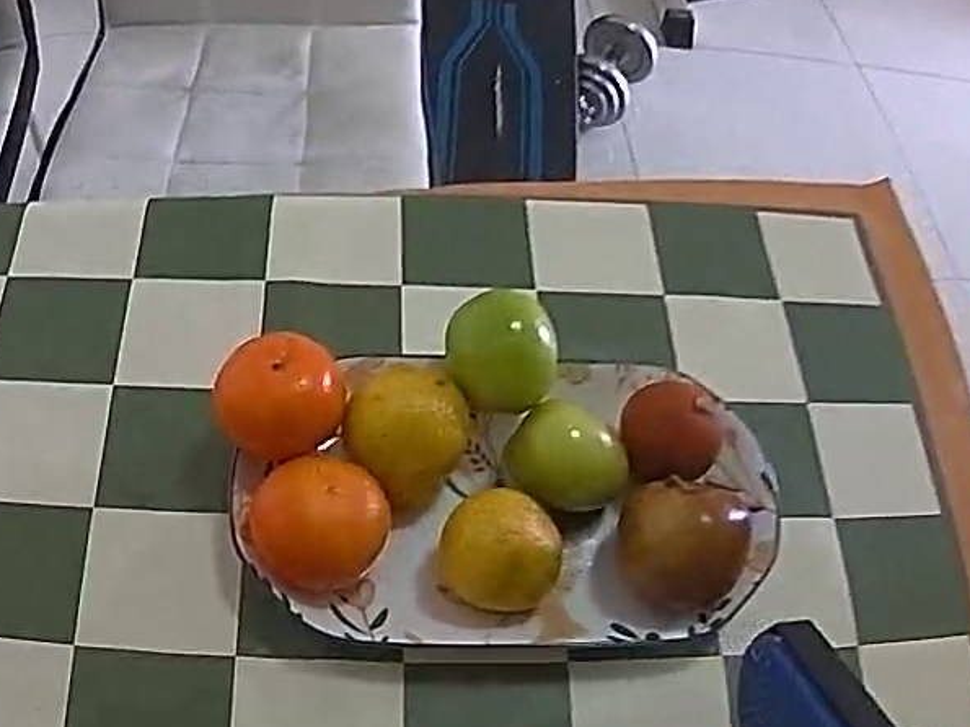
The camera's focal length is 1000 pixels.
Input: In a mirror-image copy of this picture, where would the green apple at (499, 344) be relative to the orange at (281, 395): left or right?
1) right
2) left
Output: 2) left
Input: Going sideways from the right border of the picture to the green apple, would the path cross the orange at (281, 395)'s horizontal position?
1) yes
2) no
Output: 2) no
